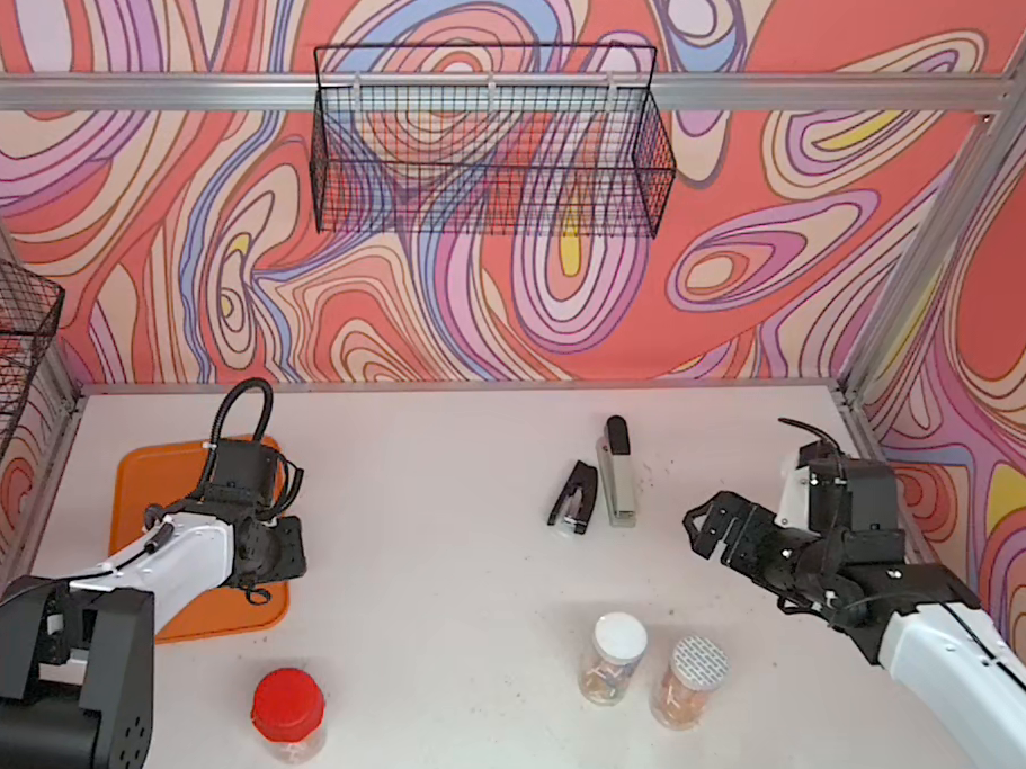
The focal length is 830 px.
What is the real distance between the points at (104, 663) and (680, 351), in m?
0.97
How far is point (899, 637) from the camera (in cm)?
57.0
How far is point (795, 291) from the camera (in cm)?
115.4
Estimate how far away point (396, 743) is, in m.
0.89
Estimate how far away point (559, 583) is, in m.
1.03
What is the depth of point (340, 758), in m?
0.88
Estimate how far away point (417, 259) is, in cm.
111.2
